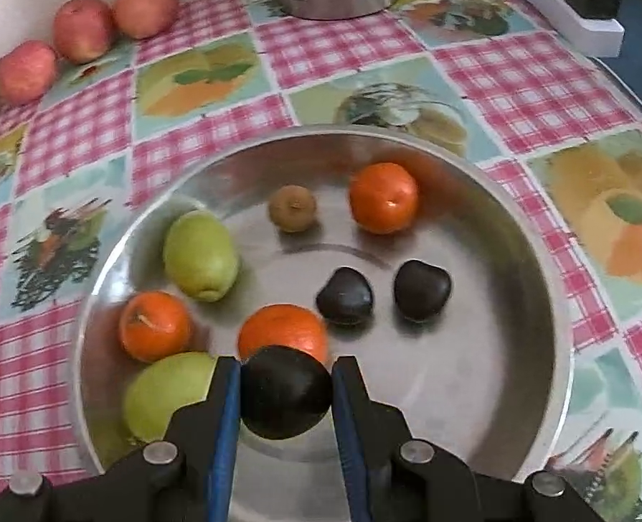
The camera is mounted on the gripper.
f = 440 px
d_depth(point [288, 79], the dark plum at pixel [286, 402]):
21.0 centimeters.
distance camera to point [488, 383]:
18.6 centimeters.
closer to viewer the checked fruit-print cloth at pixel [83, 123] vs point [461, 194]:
Point [461, 194].
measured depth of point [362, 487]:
7.5 centimeters.
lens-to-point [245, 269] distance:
24.0 centimeters.
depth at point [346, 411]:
9.8 centimeters.
